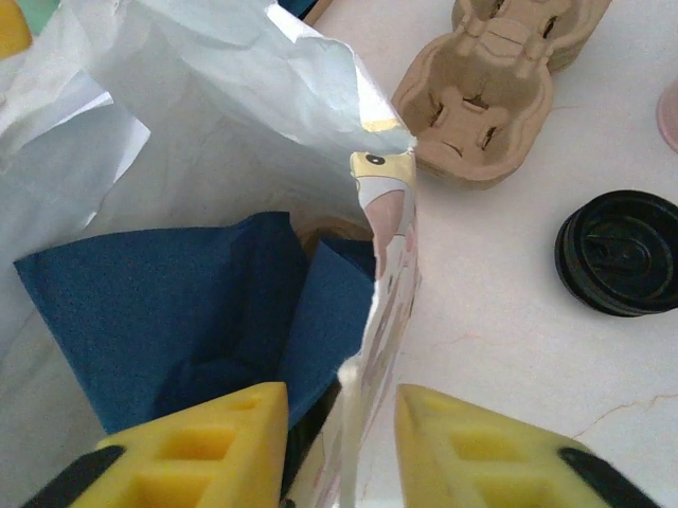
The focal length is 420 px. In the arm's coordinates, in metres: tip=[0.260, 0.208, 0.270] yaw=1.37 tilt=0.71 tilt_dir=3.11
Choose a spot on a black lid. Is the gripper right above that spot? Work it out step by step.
Black lid: at (618, 243)
Where the gripper would land: (342, 402)
Gap right in the picture ≈ 0.174 m
Gap up in the picture ≈ 0.089 m
Picture right, in the arm's axes = (cos(yaw), sin(yaw)) = (cos(1.37), sin(1.37)) = (0.199, 0.980)
Picture up, in the arm's axes = (-sin(yaw), cos(yaw)) = (-0.980, 0.199)
Move = gap right × picture right + gap up × picture up = 0.174 × (0.199, 0.980) + 0.089 × (-0.980, 0.199) = (-0.053, 0.188) m
New position = tip + move = (0.260, 0.208) + (-0.053, 0.188) = (0.207, 0.396) m
Distance to move = √((-0.053)² + 0.188²) = 0.195 m
Lined up (within 0.02 m)? 0.195 ≥ 0.02, so no
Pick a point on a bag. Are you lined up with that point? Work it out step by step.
Bag: at (265, 115)
Where the gripper would land: (342, 402)
Gap right in the picture ≈ -0.038 m
Gap up in the picture ≈ 0.105 m
Picture right, in the arm's axes = (cos(yaw), sin(yaw)) = (cos(1.37), sin(1.37)) = (0.199, 0.980)
Picture up, in the arm's axes = (-sin(yaw), cos(yaw)) = (-0.980, 0.199)
Move = gap right × picture right + gap up × picture up = -0.038 × (0.199, 0.980) + 0.105 × (-0.980, 0.199) = (-0.110, -0.016) m
New position = tip + move = (0.260, 0.208) + (-0.110, -0.016) = (0.150, 0.192) m
Distance to move = √((-0.110)² + (-0.016)²) = 0.111 m
Lined up (within 0.02 m)? 0.111 ≥ 0.02, so no
